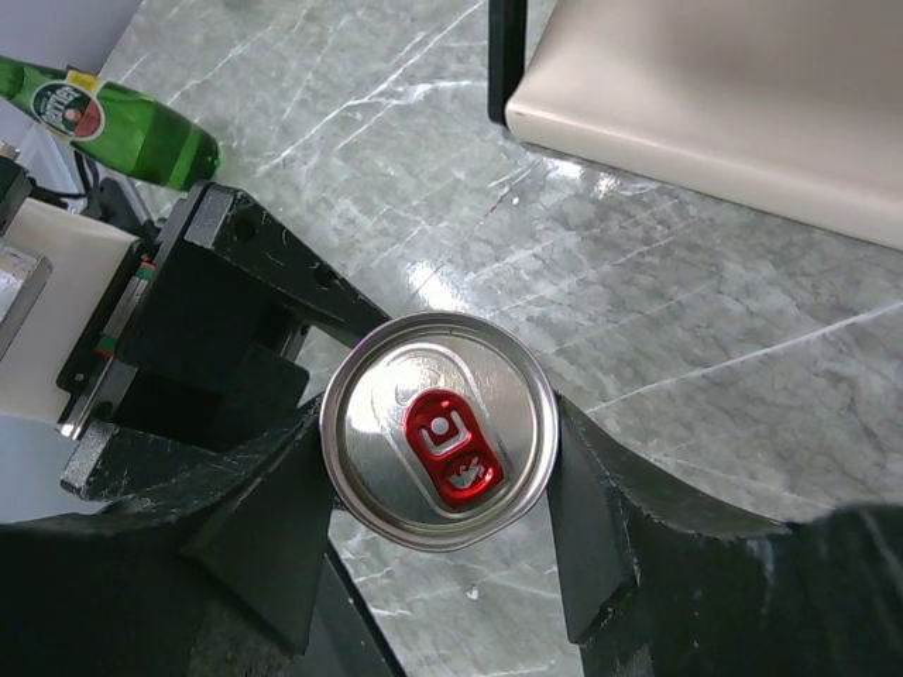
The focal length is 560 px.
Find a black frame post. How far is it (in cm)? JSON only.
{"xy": [505, 57], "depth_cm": 32.3}
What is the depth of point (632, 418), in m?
0.304
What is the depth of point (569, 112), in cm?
31.6
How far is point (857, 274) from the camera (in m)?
0.264
